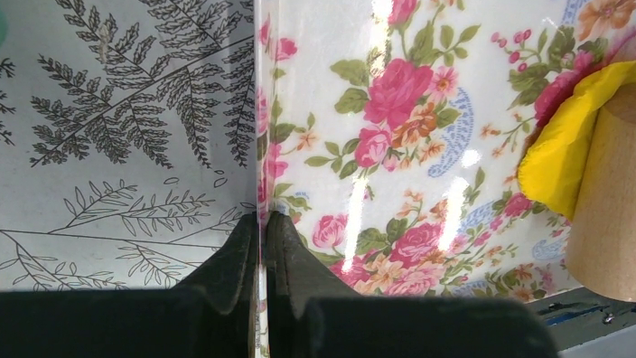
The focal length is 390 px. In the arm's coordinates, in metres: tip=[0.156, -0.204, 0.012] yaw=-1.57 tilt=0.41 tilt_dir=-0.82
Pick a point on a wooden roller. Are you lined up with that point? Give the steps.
Wooden roller: pixel (611, 243)
Going straight down, the gripper lands at: (265, 217)
Gap right in the image ≈ 0.154 m
Gap up in the image ≈ -0.026 m
Image right, in the arm's axes = (cos(yaw), sin(yaw)) = (cos(-1.57), sin(-1.57)) = (0.001, -1.000)
Image up, in the arm's axes = (-sin(yaw), cos(yaw)) = (1.000, 0.001)
Move = gap right × image right + gap up × image up = 0.154 × (0.001, -1.000) + (-0.026) × (1.000, 0.001) = (-0.026, -0.154) m
Target = tip + move = (0.156, -0.204) + (-0.026, -0.154) = (0.130, -0.358) m
Length of the move = √((-0.026)² + (-0.154)²) = 0.156 m
Lined up (within 0.02 m)? 0.156 ≥ 0.02, so no
